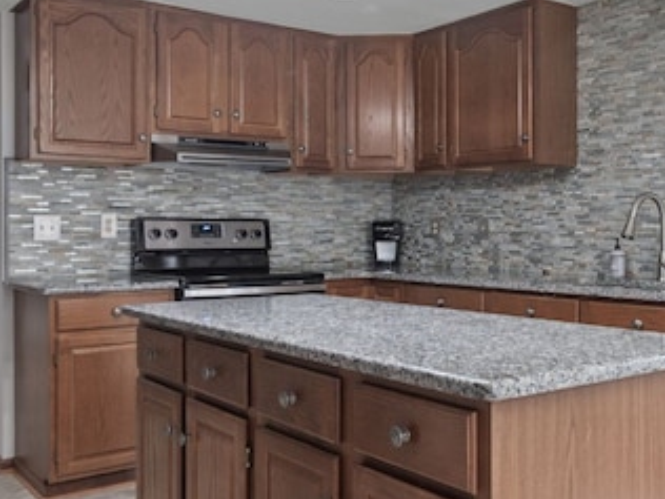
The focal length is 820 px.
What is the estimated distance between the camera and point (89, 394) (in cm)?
361

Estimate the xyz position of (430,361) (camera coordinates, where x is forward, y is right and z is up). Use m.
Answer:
(1.40, 0.17, -0.19)

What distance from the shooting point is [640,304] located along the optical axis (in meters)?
2.84

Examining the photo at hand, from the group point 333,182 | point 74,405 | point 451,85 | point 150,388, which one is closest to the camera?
point 150,388

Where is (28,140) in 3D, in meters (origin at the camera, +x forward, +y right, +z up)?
(3.77, -1.33, 0.48)

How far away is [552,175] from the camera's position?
13.3 ft

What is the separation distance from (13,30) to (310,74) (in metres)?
1.47

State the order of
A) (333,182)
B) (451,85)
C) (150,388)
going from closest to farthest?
(150,388)
(451,85)
(333,182)

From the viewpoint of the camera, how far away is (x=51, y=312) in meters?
3.51

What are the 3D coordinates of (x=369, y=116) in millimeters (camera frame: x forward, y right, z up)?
(4590, 213, 744)

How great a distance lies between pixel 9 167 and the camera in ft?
13.0

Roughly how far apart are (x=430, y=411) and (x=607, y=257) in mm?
2637

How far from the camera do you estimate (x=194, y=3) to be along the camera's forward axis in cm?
401

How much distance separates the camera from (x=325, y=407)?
162cm

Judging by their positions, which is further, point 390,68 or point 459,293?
point 390,68

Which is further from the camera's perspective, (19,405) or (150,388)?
(19,405)

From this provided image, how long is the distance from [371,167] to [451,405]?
3.37 metres

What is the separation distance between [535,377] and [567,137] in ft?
9.33

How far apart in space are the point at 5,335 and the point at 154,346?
194 cm

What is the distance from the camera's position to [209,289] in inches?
151

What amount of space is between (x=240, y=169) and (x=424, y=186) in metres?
1.11

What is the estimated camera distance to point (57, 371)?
3.54 metres

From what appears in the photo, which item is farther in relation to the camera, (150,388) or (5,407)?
(5,407)
